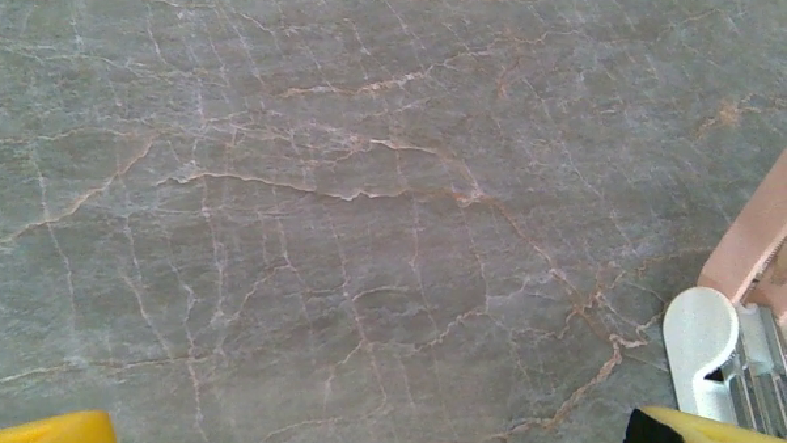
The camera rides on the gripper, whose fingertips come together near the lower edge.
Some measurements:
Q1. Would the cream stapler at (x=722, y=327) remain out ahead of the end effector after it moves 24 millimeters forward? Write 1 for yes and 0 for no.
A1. 1

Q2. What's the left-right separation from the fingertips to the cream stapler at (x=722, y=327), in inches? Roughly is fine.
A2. right: 4

